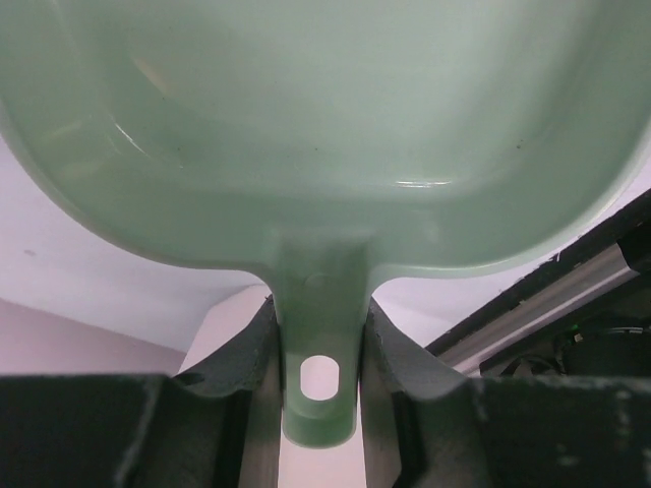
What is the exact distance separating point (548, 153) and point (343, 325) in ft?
0.249

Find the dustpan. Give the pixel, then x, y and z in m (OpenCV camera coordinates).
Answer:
(326, 122), at (-0.001, -0.037, 0.118)

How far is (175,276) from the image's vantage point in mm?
304

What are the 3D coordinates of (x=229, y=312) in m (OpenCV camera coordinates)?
(-0.076, 0.050, 0.302)

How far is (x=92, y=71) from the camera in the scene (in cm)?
10.5

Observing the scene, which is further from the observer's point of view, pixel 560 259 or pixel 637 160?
pixel 560 259

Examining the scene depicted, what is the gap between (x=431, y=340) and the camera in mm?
331

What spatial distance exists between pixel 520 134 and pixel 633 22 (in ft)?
0.112

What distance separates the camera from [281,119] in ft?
0.386

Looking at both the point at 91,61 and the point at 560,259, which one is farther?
the point at 560,259

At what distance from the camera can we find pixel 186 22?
103 millimetres

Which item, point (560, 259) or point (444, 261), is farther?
point (560, 259)

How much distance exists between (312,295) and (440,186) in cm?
5.4

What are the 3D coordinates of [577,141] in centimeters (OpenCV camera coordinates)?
(6.6, -2.8, 10.5)

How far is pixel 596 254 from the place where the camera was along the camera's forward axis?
24.6cm

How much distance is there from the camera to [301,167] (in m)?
0.123

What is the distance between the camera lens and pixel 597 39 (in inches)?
3.89

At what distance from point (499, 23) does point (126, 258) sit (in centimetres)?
28.2
